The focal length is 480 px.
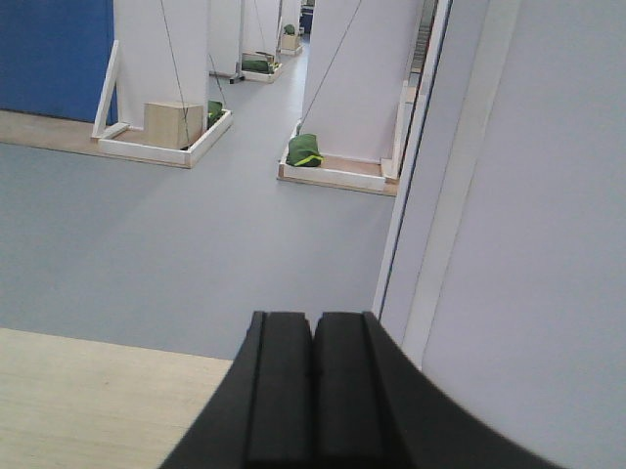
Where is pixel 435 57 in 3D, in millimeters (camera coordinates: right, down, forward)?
(118, -152, 453)

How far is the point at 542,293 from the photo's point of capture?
55.1cm

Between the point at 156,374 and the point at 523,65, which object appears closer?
the point at 523,65

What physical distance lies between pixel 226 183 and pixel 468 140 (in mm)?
2238

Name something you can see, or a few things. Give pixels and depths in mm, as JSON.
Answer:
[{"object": "white jamb", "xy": [430, 195], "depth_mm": 507}]

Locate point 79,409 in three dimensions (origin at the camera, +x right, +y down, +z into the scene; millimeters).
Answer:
(-548, 458, 1170)

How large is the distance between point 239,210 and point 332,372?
7.448 feet

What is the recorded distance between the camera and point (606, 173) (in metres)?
0.491

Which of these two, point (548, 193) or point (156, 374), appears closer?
point (548, 193)

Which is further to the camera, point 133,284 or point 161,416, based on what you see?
point 133,284

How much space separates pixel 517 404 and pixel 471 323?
0.135 m

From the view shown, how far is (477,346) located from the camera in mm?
584

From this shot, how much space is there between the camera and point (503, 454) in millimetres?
66

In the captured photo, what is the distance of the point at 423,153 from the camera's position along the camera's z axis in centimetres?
48.8

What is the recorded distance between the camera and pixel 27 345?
1344mm

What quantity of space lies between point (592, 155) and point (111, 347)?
4.234 ft

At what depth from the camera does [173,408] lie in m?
1.201

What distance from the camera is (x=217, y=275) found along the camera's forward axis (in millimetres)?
1802
